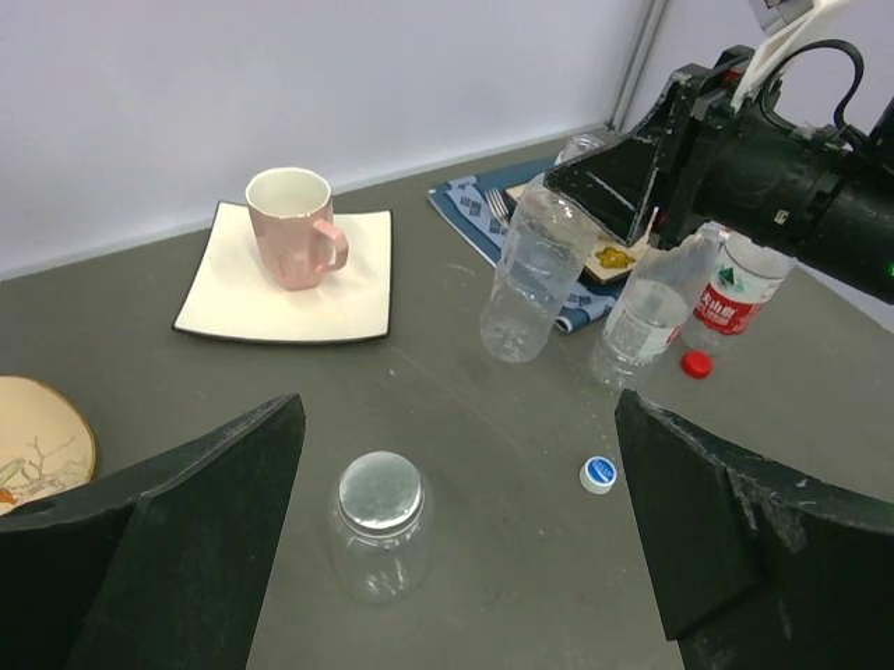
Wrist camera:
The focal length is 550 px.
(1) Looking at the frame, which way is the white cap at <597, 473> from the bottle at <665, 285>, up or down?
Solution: down
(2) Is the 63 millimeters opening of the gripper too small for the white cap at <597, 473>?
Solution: nope
